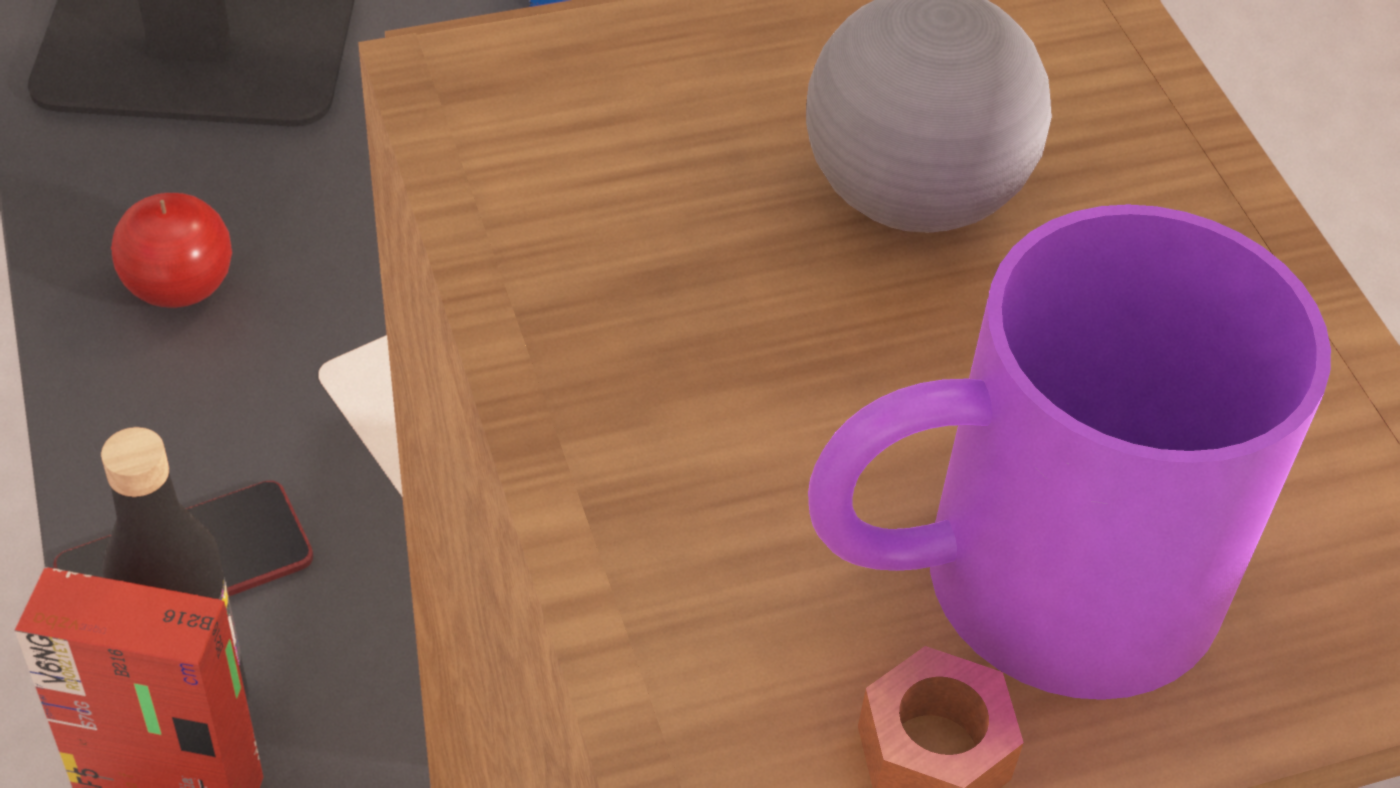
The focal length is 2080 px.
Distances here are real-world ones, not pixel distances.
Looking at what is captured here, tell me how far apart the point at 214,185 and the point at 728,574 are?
1038 millimetres

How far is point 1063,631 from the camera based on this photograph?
1.552 ft

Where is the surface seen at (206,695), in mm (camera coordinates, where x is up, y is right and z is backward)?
(-150, -245, -1034)

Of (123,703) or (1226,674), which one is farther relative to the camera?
(123,703)

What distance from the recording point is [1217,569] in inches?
18.08

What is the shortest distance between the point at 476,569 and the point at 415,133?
12.9cm

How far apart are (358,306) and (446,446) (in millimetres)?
799

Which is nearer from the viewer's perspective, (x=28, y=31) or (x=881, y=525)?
(x=881, y=525)

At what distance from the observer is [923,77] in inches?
21.16

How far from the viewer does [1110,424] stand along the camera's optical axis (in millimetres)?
522

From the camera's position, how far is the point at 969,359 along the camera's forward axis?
0.558 m

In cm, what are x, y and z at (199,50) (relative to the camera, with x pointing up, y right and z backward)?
(25.2, -36.7, -152.6)

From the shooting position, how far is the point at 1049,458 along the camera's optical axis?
0.435 meters

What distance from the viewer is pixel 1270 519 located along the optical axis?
1.734ft

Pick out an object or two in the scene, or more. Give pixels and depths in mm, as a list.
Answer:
- ball (928, 111): 537 mm
- box (138, 684): 1038 mm

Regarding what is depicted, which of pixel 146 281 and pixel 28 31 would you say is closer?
pixel 146 281

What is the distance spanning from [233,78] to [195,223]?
0.210 m

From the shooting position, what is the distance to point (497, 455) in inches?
20.79
